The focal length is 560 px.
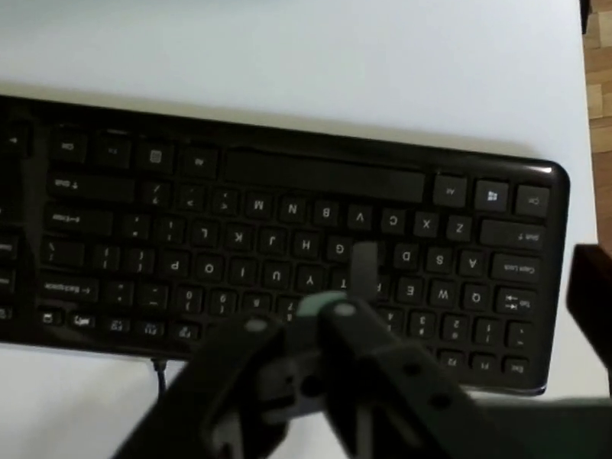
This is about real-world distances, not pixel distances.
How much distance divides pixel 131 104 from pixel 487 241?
0.716 feet

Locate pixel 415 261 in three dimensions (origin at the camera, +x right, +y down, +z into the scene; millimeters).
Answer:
(62, 18, 311)

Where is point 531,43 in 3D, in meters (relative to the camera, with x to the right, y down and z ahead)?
(0.129, -0.107, 0.308)

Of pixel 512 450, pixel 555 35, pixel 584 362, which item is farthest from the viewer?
pixel 584 362

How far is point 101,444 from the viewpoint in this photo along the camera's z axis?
363 millimetres

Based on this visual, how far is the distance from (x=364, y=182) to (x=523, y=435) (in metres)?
0.232

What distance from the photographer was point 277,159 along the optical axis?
0.314 metres

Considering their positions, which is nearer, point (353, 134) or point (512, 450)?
point (512, 450)

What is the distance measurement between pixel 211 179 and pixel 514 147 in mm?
175

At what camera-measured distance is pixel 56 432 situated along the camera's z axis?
36.5cm

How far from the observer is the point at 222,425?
0.092m

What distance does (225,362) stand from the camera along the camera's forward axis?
107 millimetres

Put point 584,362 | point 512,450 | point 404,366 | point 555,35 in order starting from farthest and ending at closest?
point 584,362, point 555,35, point 404,366, point 512,450

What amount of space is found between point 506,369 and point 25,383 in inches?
11.31

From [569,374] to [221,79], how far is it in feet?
0.899

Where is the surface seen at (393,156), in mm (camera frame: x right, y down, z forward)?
(49, -41, 311)

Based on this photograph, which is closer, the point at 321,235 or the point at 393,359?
the point at 393,359

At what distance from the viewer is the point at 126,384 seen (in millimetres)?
356

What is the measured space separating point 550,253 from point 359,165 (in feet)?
0.394

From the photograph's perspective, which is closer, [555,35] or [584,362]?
[555,35]

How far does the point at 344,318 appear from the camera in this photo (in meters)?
0.120

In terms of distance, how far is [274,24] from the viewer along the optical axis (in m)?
0.321

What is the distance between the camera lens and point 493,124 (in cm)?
31.6
